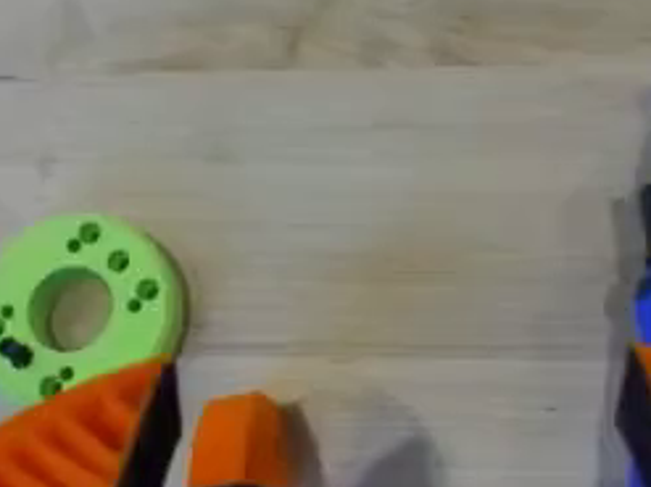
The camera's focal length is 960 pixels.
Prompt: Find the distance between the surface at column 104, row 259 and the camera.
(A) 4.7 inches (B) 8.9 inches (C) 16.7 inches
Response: (C)

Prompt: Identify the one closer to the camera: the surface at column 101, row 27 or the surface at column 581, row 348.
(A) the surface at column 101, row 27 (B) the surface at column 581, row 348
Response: (B)

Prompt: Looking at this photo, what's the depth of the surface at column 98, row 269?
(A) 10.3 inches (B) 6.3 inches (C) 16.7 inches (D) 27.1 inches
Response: (C)

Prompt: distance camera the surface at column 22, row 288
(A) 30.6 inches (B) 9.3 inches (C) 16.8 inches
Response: (C)

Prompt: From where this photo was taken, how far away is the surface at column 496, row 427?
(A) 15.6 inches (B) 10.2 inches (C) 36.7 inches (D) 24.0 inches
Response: (A)

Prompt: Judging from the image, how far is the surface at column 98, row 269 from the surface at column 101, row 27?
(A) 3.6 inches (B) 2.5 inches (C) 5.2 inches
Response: (C)

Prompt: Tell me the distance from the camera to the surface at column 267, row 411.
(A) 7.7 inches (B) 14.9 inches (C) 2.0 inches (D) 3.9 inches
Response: (B)

